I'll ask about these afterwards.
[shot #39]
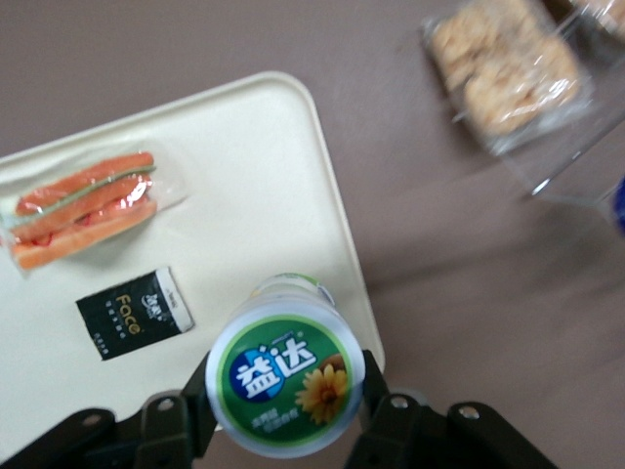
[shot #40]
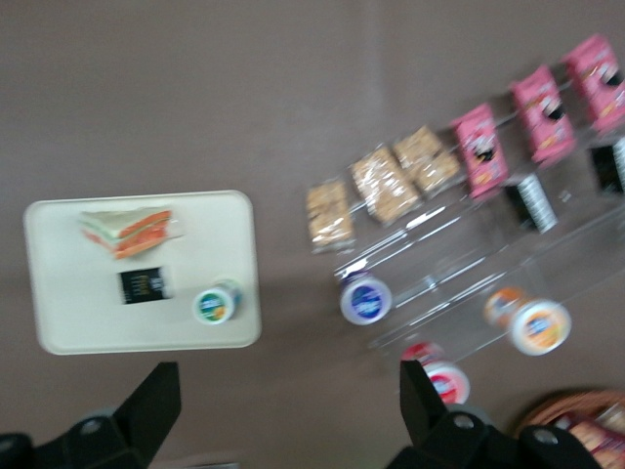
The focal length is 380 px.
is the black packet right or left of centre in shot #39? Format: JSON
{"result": "left"}
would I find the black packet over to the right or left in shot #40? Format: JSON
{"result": "left"}
